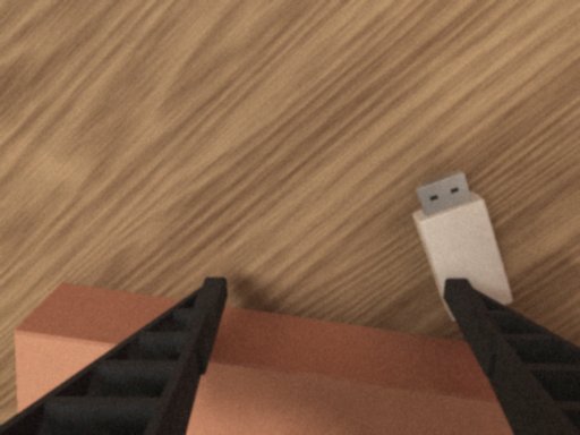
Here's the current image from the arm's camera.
What distance is the plug near 460,237 from the camera at? 14.3 cm.
Judge whether the spot at 44,267 lies more than 9 cm away from the camera. (yes/no) Yes.
what depth is the spot at 333,252 at 15.6 cm.
Distance of the spot at 316,176 from the lens? 14.7 cm.
Distance of the plug near 460,237 relative to the spot at 44,267? 13.3 cm.
For the log: distance between the spot at 316,176 and the spot at 377,101? 2.8 cm.
So how far away from us is the spot at 334,128 in this picture? 14.3 cm.
Please give distance of the spot at 363,139 from the spot at 334,128. 0.9 cm.
